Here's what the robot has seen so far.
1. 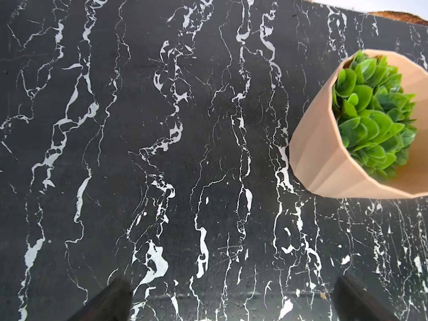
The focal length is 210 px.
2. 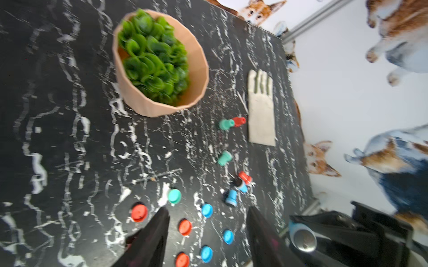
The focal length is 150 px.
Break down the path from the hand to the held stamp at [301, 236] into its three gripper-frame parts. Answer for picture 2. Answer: 0.107 metres to the right, 0.094 metres down and 0.041 metres forward
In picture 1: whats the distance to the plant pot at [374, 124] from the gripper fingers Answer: around 0.167 metres
